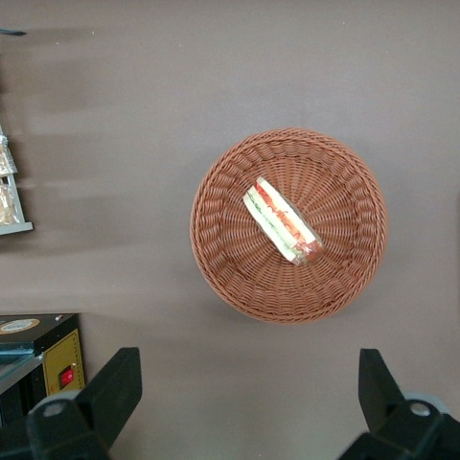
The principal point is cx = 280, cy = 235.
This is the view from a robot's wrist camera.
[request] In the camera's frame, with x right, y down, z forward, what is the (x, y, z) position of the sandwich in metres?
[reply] 0.003, -0.015, 0.501
